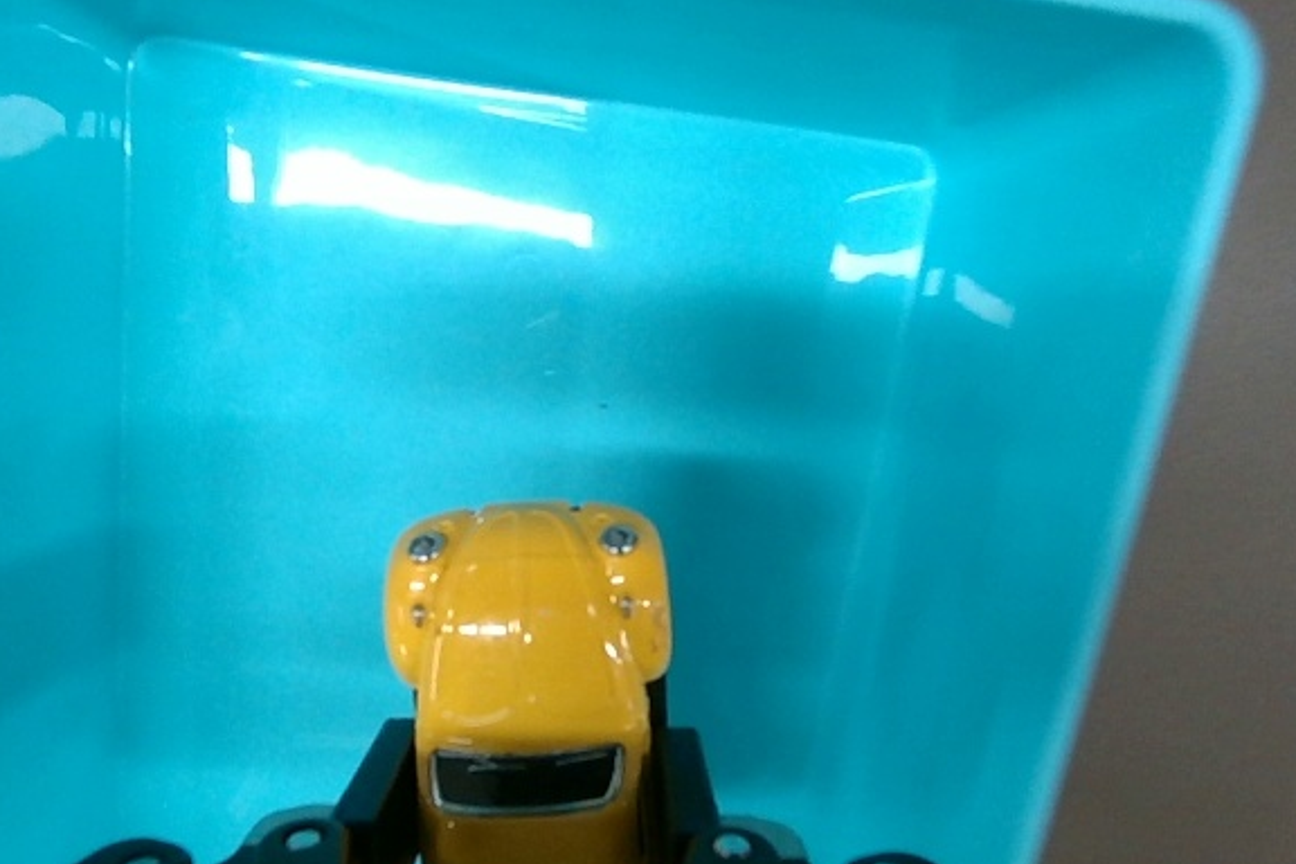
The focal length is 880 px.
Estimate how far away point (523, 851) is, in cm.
13.4
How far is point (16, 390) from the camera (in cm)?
20.0
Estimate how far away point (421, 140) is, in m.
0.233
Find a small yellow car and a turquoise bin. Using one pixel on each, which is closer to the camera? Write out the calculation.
Small yellow car: pixel (529, 617), depth ~ 13.7 cm
Turquoise bin: pixel (289, 241), depth ~ 23.8 cm
Comparison: 13.7 < 23.8
Answer: small yellow car
